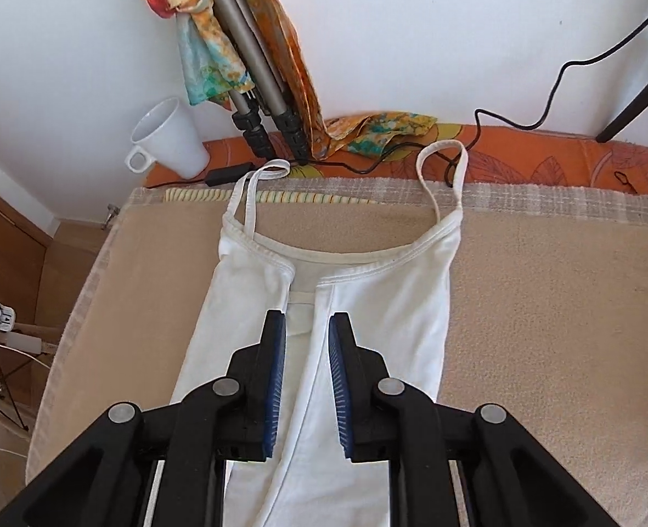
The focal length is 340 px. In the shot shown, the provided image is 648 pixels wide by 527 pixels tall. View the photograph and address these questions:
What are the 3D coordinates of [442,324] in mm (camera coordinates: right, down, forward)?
(82, 42, 221)

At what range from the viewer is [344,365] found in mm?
94

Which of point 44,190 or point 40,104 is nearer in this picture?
point 40,104

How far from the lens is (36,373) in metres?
0.926

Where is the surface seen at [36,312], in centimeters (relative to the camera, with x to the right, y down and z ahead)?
(-124.5, 25.1, 107.1)

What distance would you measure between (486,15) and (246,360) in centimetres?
30.3

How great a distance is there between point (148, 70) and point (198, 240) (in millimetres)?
249

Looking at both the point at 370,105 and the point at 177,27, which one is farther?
the point at 370,105

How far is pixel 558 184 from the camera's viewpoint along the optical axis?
0.842ft

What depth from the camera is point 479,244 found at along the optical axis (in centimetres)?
25.2

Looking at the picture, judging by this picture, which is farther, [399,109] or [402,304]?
[399,109]

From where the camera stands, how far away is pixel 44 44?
12.22 inches

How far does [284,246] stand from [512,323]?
20.7cm

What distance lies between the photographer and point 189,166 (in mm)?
423

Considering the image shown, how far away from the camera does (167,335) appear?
1.024ft

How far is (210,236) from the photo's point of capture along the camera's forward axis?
1.156ft

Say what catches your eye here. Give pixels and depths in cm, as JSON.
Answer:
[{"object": "white mug", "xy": [170, 145], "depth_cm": 37.9}, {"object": "folded tripod", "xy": [223, 21], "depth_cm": 22.0}]

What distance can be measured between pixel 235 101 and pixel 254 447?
1.078 feet
